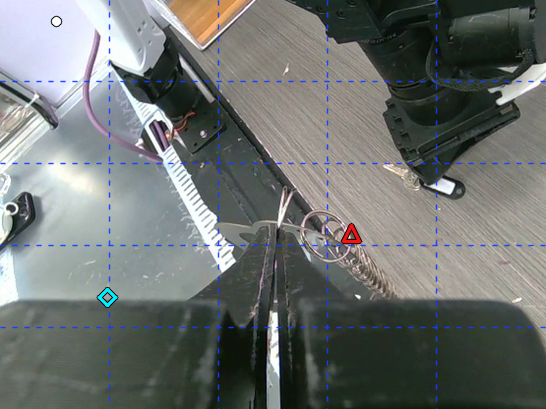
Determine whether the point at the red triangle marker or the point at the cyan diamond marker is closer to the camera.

the point at the red triangle marker

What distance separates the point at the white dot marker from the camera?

around 72.3 cm

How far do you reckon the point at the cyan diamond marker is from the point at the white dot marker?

around 53.7 cm

